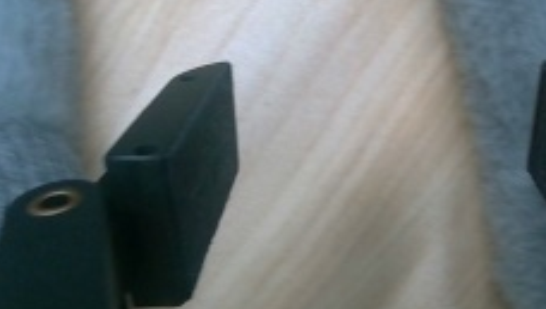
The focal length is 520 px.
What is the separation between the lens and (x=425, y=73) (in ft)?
0.49

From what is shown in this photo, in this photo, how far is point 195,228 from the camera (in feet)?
0.28

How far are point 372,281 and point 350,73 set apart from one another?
0.06 metres

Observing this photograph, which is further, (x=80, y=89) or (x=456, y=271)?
(x=80, y=89)

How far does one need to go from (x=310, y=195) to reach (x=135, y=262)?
0.220 ft

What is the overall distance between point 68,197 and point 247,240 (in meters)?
0.07

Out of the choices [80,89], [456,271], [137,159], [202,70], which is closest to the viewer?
[137,159]

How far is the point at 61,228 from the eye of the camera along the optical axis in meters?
0.07

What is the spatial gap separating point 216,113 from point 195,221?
2.1cm

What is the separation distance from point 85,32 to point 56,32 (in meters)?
0.02

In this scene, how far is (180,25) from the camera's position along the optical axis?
158 mm

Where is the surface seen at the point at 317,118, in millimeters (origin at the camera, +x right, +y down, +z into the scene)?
(13, -10, 146)

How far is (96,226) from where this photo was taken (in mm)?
69

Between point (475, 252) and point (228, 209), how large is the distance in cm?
6.6

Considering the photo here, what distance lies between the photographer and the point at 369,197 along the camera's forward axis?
0.455ft

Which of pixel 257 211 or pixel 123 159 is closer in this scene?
pixel 123 159

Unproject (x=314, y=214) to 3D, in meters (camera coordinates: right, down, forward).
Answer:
(0.011, 0.016, 0.138)

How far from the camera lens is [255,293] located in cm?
13.3

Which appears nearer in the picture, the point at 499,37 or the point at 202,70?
the point at 202,70

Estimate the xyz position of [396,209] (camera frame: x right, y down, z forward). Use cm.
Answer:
(3.3, 1.5, 13.7)

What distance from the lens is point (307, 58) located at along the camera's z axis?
6.01 inches

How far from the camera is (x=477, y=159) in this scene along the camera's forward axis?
14.0cm

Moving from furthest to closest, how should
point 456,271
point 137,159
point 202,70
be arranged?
1. point 456,271
2. point 202,70
3. point 137,159
